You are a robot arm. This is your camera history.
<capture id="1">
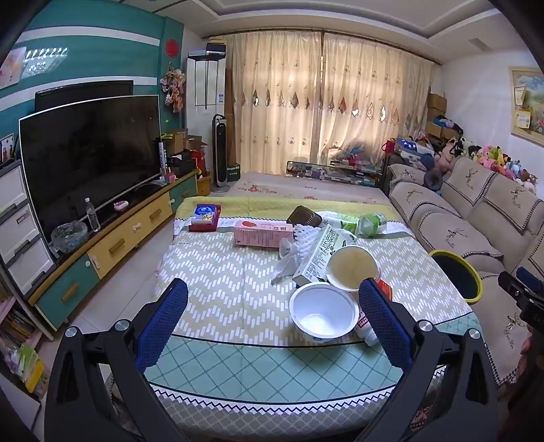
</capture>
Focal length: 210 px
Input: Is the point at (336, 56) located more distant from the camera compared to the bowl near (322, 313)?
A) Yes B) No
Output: A) Yes
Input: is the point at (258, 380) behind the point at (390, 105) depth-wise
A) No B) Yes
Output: A) No
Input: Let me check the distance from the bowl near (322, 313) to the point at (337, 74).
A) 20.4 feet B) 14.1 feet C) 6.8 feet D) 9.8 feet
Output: D) 9.8 feet
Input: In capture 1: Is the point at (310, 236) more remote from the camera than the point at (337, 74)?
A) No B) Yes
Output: A) No
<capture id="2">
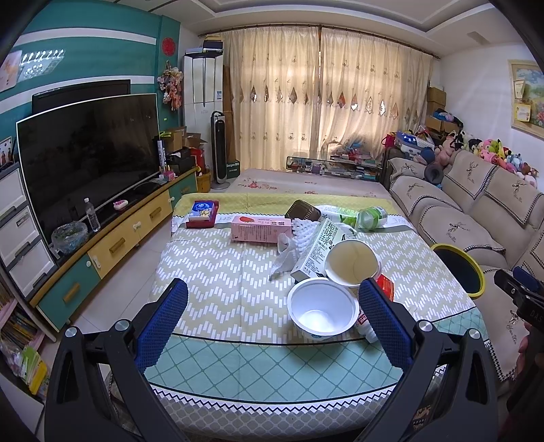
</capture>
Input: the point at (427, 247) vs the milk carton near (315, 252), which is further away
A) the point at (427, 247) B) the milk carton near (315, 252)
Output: A) the point at (427, 247)
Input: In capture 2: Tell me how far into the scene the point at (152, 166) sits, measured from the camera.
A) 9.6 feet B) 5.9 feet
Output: B) 5.9 feet
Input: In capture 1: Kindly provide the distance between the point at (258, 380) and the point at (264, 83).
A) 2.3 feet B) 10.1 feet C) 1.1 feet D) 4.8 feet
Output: B) 10.1 feet
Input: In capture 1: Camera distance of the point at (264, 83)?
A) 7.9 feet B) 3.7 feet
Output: A) 7.9 feet
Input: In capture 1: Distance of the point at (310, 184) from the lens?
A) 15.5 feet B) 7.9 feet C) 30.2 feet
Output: B) 7.9 feet
